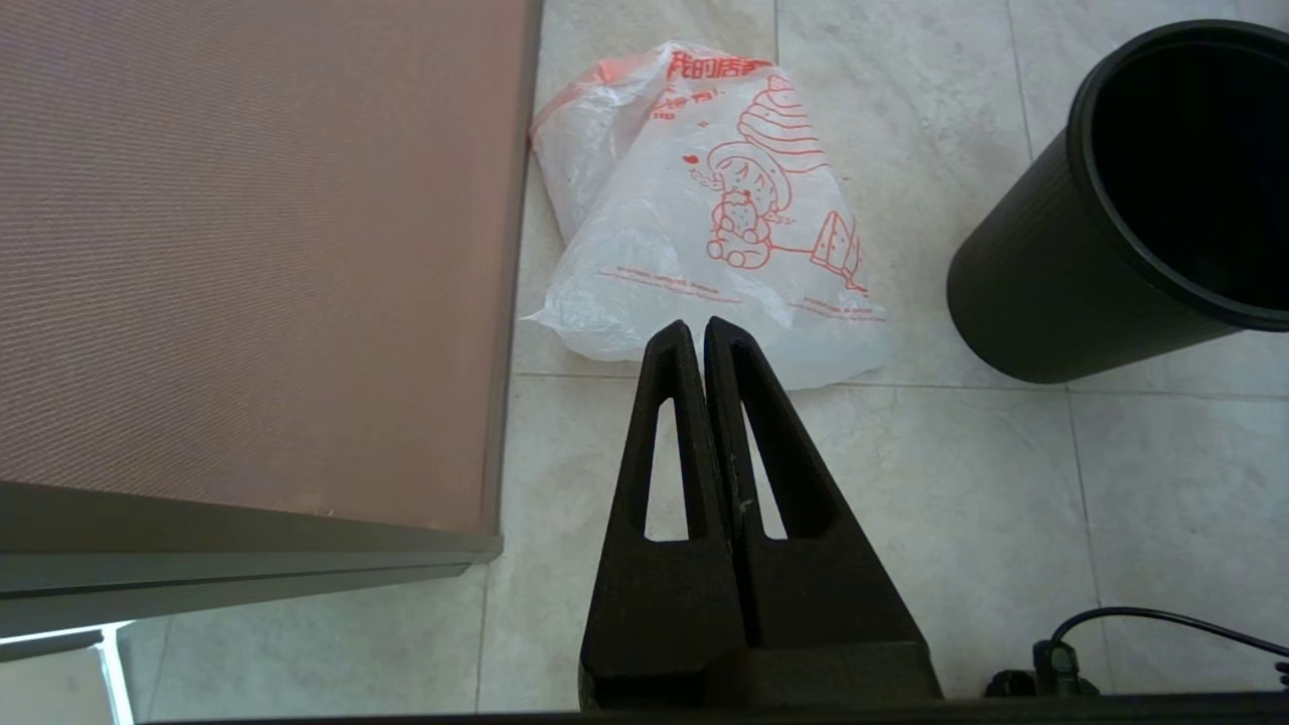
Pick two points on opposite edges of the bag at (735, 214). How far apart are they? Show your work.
Actual size ≈ 31.6 cm
Edges: (555, 210), (855, 218)
Size in the image = sqrt((855 - 555)^2 + (218 - 210)^2) = 300 px
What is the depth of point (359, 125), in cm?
33.1
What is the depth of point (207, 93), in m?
0.22
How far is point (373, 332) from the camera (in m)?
0.36
